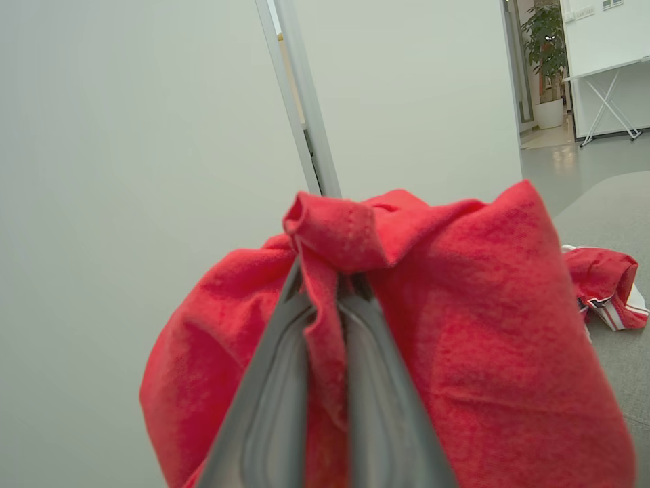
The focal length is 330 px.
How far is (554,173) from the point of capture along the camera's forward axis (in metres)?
2.61

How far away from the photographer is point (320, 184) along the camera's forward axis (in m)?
0.73

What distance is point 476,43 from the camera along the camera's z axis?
102.2cm

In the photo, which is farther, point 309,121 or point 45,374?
point 309,121

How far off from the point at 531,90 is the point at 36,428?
5.46m

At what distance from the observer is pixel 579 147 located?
3232 millimetres

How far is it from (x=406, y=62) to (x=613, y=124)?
332.8 centimetres

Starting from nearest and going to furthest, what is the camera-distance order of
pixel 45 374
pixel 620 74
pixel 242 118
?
pixel 45 374
pixel 242 118
pixel 620 74

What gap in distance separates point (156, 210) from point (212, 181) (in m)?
0.11

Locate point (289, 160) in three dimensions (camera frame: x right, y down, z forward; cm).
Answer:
(-7.2, -16.9, 67.3)

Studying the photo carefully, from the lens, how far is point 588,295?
0.42 meters

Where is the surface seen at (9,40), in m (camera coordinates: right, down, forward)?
(-0.407, -0.262, 0.387)

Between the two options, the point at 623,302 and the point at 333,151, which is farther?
the point at 333,151

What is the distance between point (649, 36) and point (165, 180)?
3837 millimetres

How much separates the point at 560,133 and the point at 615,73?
119.6 centimetres

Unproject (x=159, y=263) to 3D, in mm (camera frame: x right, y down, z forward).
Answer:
(-270, 33, 536)

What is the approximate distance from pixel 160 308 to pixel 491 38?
1257 mm

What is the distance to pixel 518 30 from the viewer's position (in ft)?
13.36

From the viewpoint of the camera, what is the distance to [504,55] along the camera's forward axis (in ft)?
3.71

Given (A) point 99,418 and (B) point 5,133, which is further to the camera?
(A) point 99,418

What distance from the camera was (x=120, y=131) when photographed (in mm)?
483

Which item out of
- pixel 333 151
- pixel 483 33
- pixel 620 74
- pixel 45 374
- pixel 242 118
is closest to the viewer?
pixel 45 374

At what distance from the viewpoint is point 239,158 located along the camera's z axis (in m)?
0.61
